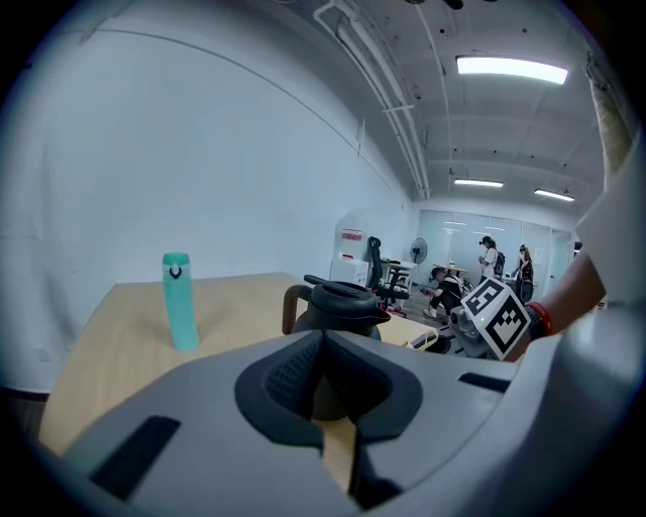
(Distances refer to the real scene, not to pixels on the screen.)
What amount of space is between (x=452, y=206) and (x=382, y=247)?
364.1 cm

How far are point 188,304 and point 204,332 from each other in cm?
13.1

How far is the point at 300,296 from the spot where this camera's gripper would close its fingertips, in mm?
165

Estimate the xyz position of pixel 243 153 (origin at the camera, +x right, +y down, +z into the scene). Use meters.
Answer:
(-0.491, -0.629, 0.790)

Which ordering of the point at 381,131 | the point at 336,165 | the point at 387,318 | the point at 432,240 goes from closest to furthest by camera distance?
the point at 387,318, the point at 336,165, the point at 381,131, the point at 432,240

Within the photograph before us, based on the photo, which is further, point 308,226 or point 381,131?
point 381,131

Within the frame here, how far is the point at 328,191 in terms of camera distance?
1.451 metres

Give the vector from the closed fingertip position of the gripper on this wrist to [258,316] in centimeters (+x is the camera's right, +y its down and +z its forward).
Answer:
(-22.9, 16.0, 37.8)

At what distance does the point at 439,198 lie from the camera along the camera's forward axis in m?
4.289

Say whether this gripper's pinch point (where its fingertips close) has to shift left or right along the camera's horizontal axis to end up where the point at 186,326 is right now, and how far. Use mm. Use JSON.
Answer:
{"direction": "left", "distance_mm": 333}

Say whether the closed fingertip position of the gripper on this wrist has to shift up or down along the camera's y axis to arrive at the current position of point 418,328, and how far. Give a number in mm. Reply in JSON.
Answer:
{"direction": "down", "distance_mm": 228}

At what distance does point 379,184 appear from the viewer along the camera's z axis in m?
2.404

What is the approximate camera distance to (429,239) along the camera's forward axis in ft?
14.986

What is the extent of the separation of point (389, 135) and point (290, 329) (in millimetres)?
3814

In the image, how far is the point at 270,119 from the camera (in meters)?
0.852

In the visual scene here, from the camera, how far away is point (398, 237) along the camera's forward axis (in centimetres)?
378.7

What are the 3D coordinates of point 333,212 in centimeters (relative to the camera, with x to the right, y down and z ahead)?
(11.2, -44.1, 155.5)

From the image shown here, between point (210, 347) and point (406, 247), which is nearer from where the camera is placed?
point (210, 347)

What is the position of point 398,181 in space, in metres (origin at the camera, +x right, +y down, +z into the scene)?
(1.833, -1.797, 3.302)

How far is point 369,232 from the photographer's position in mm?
2326

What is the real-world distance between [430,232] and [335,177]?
4645 millimetres

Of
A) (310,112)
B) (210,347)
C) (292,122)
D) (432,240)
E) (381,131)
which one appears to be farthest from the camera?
(432,240)

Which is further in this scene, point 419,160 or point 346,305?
point 419,160

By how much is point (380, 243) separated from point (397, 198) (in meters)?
1.679

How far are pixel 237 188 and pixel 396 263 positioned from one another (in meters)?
2.841

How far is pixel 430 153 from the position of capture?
3.424 m

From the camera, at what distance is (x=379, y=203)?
247.5cm
